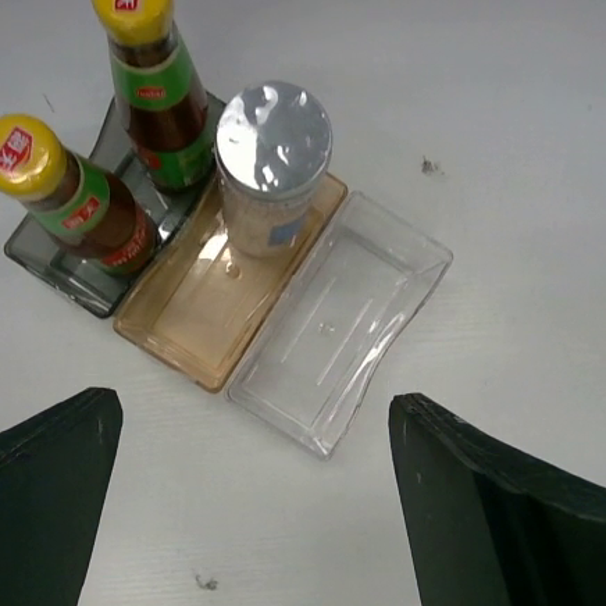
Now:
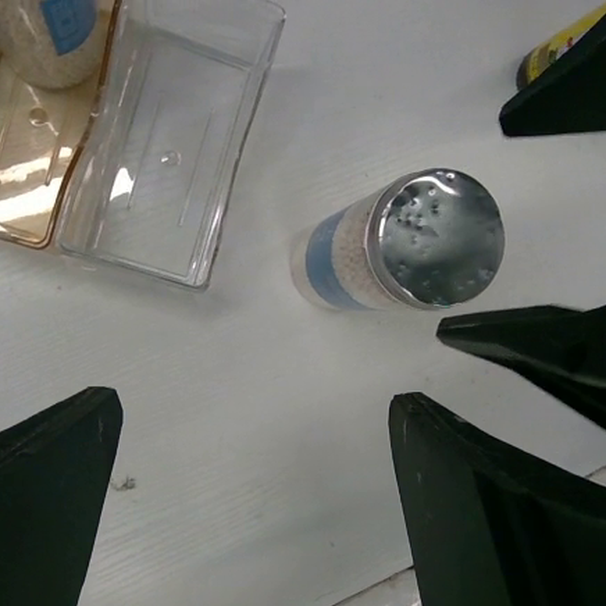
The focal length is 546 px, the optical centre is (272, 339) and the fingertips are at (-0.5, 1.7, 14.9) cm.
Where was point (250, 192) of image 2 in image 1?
[383, 372]
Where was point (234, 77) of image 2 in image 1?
[395, 276]
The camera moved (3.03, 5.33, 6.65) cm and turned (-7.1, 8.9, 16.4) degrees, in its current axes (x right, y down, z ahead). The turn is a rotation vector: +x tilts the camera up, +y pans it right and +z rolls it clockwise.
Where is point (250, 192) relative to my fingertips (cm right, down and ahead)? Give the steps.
In image 1: (383, 372)
Lens distortion: small
Without the rotation = (383, 372) rotated by (7.1, -8.9, -16.4) degrees = (293, 285)
Disparity in y = 285 - 192 = 93 px
Pixels from centre = 285 - 339 = -54 px
Depth = (focal length × move down - pixels from centre × move ahead) / disparity = (546 × 5.33 - (-54) × 6.65) / 93 = (2910.18 - (-359.1)) / 93 = 3269.28 / 93 = 35.2 cm
Right of the camera = (x - centre x) × depth / focal length = (250 - 272) × 35.2 / 546 = -1.4 cm
Down from the camera = (y - centre y) × depth / focal length = (192 - 339) × 35.2 / 546 = -9.5 cm
From the fingertips = (right, down, depth) - fingertips = (-1.4, -9.5, 35.2) - (-0.5, 1.7, 14.9) = (-0.9, -11.2, 20.3) cm
Between the fingers? no
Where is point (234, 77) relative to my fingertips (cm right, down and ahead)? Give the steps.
In image 1: (395, 276)
Lens distortion: small
Without the rotation = (395, 276) rotated by (7.1, -8.9, -16.4) degrees = (279, 188)
Disparity in y = 188 - 77 = 111 px
Pixels from centre = 188 - 339 = -151 px
Depth = (focal length × move down - pixels from centre × move ahead) / disparity = (546 × 5.33 - (-151) × 6.65) / 111 = (2910.18 - (-1004.15)) / 111 = 3914.33 / 111 = 35.3 cm
Right of the camera ≈ -2.5 cm
Down from the camera ≈ -17.1 cm
From the fingertips = (right, down, depth) - fingertips = (-2.5, -17.1, 35.3) - (-0.5, 1.7, 14.9) = (-2.0, -18.8, 20.4) cm
Between the fingers? no
